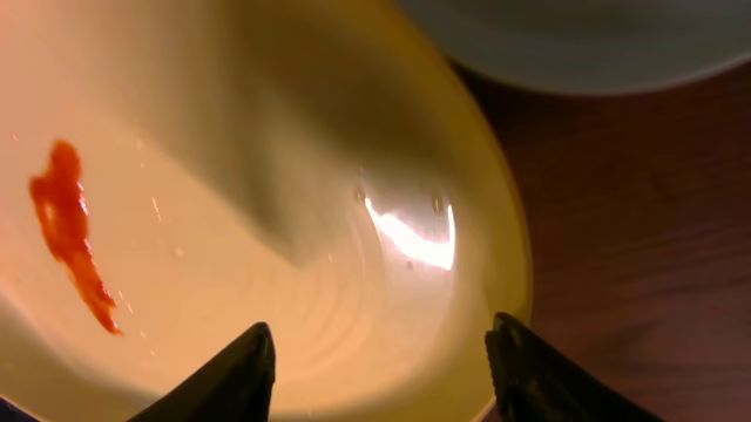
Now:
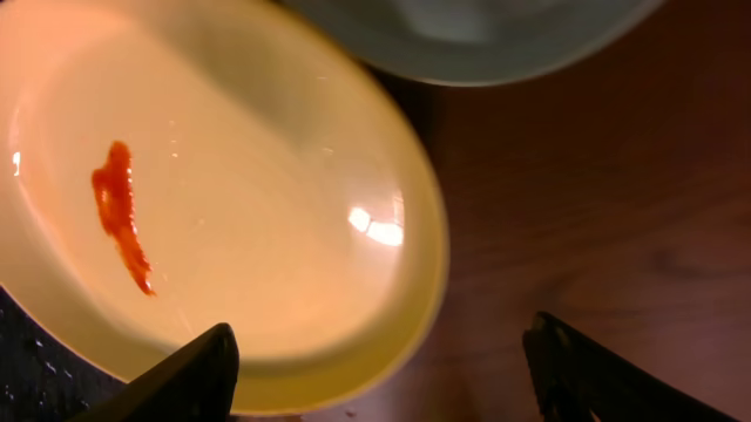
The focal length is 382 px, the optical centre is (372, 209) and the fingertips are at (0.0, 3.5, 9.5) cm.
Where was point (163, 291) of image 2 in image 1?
[131, 330]
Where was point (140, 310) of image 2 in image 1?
[103, 350]
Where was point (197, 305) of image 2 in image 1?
[175, 349]
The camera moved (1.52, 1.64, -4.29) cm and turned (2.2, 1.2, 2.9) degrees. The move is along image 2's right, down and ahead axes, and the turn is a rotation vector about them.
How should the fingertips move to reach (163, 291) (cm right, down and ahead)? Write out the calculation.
Same point in image 1: (131, 330)
Lens distortion: small
With the camera's turn undone = (131, 330) rotated by (-2.2, -1.2, -2.9) degrees = (123, 361)
Disparity in y = 361 - 291 = 70 px
Pixels from centre = 361 - 209 = 152 px
Depth = (focal length * move down - pixels from centre * move ahead) / disparity = (382 * 1.64 - 152 * (-4.29)) / 70 = (626.48 - (-652.08)) / 70 = 1278.56 / 70 = 18.3 cm
Right of the camera = (x - centre x) * depth / focal length = (163 - 372) * 18.3 / 382 = -10.0 cm
Down from the camera = (y - centre y) * depth / focal length = (291 - 209) * 18.3 / 382 = 3.9 cm
From the fingertips = (right, down, depth) - fingertips = (-10.0, 3.9, 18.3) - (0.0, 3.5, 9.5) = (-10.0, 0.4, 8.8) cm
Would closing now pinch that exact spot? no
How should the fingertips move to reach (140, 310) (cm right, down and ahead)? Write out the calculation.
Same point in image 1: (103, 350)
Lens distortion: small
With the camera's turn undone = (103, 350) rotated by (-2.2, -1.2, -2.9) degrees = (95, 383)
Disparity in y = 383 - 310 = 73 px
Pixels from centre = 383 - 209 = 174 px
Depth = (focal length * move down - pixels from centre * move ahead) / disparity = (382 * 1.64 - 174 * (-4.29)) / 73 = (626.48 - (-746.46)) / 73 = 1372.94 / 73 = 18.8 cm
Right of the camera = (x - centre x) * depth / focal length = (140 - 372) * 18.8 / 382 = -11.4 cm
Down from the camera = (y - centre y) * depth / focal length = (310 - 209) * 18.8 / 382 = 5.0 cm
From the fingertips = (right, down, depth) - fingertips = (-11.4, 5.0, 18.8) - (0.0, 3.5, 9.5) = (-11.4, 1.5, 9.3) cm
Would closing now pinch that exact spot? no
